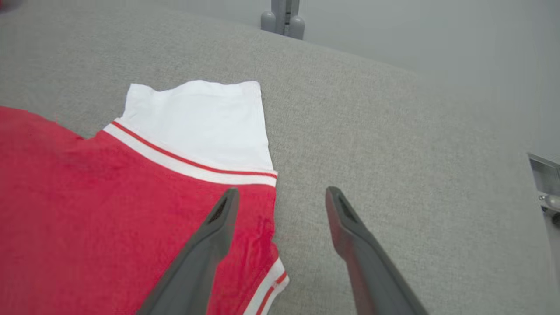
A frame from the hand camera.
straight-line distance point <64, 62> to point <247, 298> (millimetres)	326
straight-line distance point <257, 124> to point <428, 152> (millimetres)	190
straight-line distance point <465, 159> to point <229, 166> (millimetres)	261
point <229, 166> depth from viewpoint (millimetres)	196
